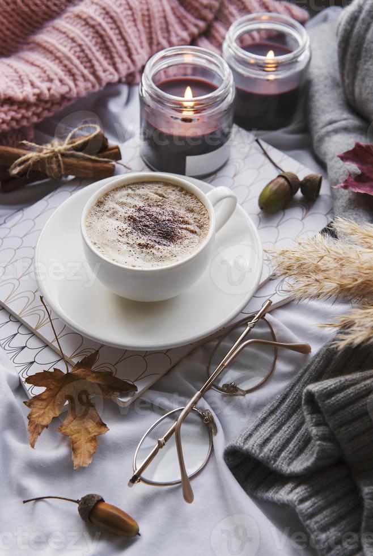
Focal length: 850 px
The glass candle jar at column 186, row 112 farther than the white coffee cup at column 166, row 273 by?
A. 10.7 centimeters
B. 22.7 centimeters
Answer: A
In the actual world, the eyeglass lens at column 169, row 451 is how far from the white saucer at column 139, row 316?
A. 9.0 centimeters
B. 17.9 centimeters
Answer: A
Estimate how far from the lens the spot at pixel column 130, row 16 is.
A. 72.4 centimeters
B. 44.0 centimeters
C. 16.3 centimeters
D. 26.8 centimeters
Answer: A
